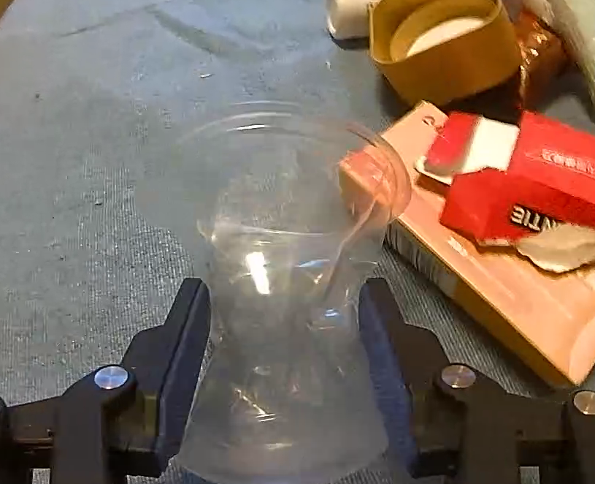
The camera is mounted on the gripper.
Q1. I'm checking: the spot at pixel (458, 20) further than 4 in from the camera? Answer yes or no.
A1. yes

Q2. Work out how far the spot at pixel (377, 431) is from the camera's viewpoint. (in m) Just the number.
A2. 0.121

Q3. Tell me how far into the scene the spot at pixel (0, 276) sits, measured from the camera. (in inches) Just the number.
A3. 6.0

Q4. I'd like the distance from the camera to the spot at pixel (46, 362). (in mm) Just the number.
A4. 134

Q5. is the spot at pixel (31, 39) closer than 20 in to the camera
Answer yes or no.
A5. yes

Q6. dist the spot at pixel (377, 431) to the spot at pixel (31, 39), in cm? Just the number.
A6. 32.5

